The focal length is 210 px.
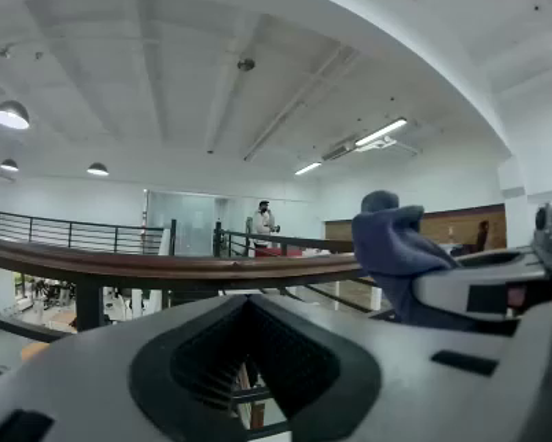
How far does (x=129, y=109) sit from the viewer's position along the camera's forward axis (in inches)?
145.10

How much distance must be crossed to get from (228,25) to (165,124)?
348.5cm

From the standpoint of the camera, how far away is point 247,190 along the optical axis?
711.5 centimetres

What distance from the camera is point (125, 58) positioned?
221.5cm

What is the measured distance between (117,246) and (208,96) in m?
5.143

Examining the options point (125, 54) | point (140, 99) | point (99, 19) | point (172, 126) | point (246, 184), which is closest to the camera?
point (99, 19)

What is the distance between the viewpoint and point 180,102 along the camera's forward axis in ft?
12.229

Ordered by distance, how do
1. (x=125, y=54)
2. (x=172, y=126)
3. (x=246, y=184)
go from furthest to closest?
(x=246, y=184) > (x=172, y=126) > (x=125, y=54)

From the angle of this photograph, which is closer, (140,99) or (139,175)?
(140,99)

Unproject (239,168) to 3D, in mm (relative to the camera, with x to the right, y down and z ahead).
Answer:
(-1246, -1831, 6958)

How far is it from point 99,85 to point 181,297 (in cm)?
527.4

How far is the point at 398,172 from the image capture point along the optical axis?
499.9 cm

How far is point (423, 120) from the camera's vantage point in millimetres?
3821

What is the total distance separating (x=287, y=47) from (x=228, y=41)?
0.876m

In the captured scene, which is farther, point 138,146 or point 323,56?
point 138,146

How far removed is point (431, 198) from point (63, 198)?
1022.2cm

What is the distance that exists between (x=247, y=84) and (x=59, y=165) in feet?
21.136

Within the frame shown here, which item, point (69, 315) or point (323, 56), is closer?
point (323, 56)

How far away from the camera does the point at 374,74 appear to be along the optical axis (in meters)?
2.741

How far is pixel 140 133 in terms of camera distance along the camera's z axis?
16.199 ft

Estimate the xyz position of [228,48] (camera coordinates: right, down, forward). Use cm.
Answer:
(-64.3, -256.8, 241.9)

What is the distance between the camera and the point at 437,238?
4.193 m

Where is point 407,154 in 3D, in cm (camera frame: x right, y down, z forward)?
(332.2, -156.4, 470.0)
